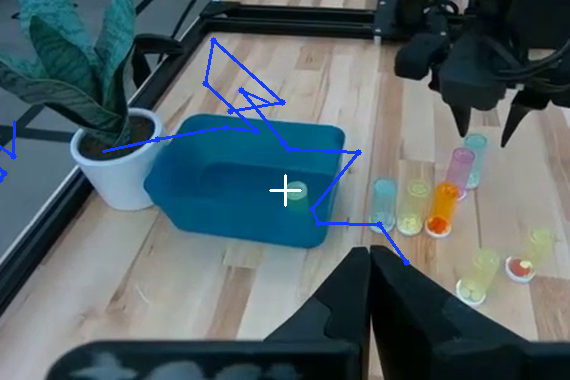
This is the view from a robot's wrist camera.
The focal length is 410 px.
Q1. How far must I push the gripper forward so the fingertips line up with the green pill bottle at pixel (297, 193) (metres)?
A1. Approx. 0.262 metres.

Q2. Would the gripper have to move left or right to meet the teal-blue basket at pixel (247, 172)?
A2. Left.

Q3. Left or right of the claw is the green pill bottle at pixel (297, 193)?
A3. Left.

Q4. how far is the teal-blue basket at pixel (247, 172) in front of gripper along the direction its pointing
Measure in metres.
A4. Approx. 0.369 metres.

